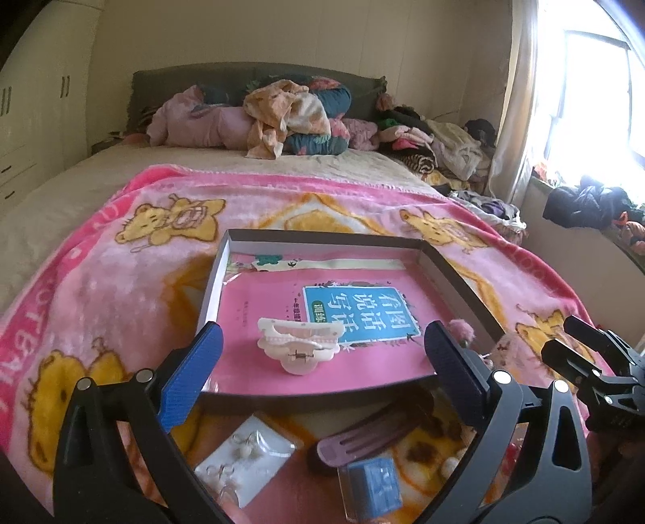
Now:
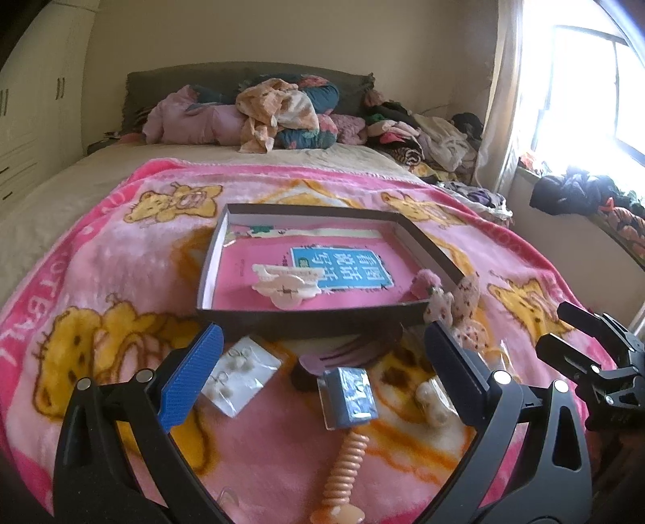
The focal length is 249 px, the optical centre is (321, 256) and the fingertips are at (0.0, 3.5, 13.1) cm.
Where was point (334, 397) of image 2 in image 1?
[358, 494]
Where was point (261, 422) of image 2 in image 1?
[273, 516]
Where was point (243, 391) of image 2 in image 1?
[252, 481]
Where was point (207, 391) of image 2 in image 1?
[210, 481]
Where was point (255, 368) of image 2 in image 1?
[265, 457]
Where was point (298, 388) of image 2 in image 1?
[314, 473]
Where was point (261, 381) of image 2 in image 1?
[272, 469]
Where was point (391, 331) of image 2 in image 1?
[421, 402]
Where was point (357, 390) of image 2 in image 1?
[383, 484]
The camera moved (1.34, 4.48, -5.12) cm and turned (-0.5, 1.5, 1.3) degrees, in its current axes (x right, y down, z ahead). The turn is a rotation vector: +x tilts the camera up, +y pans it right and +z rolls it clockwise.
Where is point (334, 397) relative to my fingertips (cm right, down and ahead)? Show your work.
In image 1: (358, 494)
Lens distortion: too large to triangulate
Depth by eye ≈ 14.7 cm
Right of the camera ≈ 0.9 cm
Down from the camera ≈ 9.5 cm
Offset = (right, down, depth) − fingertips = (0.9, 9.5, 14.7) − (0.0, 3.5, 13.1) = (0.9, 6.0, 1.6) cm
Between the fingers? no
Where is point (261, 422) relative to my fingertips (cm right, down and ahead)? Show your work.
In image 1: (273, 516)
Lens distortion: too large to triangulate
Depth by eye ≈ 14.5 cm
Right of the camera ≈ -4.3 cm
Down from the camera ≈ 11.8 cm
Offset = (right, down, depth) − fingertips = (-4.3, 11.8, 14.5) − (0.0, 3.5, 13.1) = (-4.3, 8.3, 1.4) cm
Between the fingers? no
